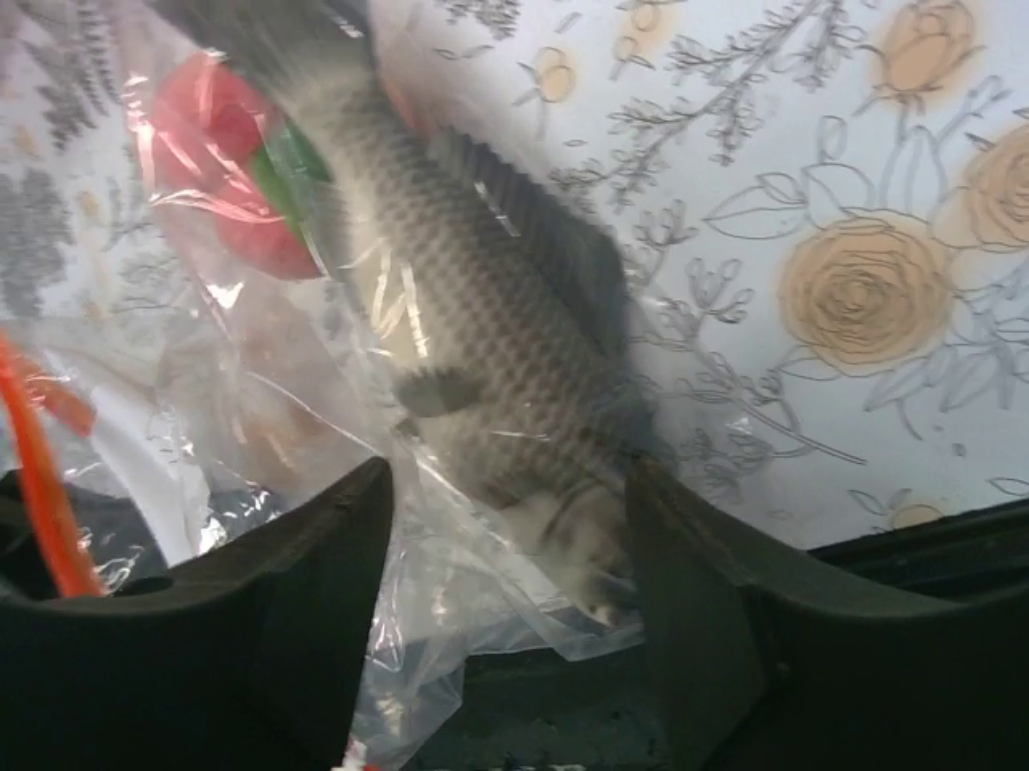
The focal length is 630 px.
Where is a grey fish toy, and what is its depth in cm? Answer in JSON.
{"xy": [520, 400], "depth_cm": 17.0}
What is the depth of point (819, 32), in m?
0.15
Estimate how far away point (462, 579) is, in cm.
25.5
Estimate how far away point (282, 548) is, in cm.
9.0
